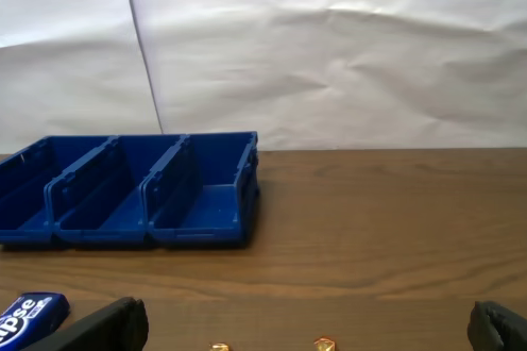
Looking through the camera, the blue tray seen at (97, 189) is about 42.5 cm away.
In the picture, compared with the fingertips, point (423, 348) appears lower.
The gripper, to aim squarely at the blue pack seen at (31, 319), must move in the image down.
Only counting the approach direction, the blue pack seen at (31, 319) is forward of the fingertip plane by 12.0 cm.
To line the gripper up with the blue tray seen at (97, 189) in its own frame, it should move 26.9 cm to the left and 12.2 cm down.
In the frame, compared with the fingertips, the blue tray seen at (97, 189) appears higher.
